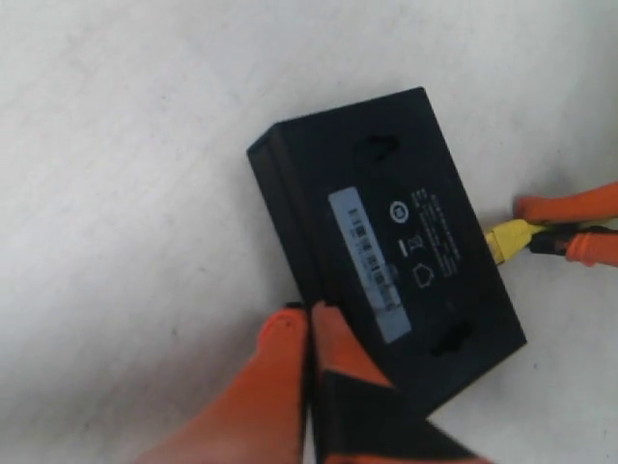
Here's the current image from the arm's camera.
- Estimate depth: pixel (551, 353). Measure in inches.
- 7.2 in
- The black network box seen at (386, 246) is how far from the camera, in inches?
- 5.0 in
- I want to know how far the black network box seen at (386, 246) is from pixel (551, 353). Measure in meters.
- 0.102 m
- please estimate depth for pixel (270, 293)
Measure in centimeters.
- 13.7 cm
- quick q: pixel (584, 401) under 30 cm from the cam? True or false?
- true
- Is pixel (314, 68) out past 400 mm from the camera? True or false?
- false
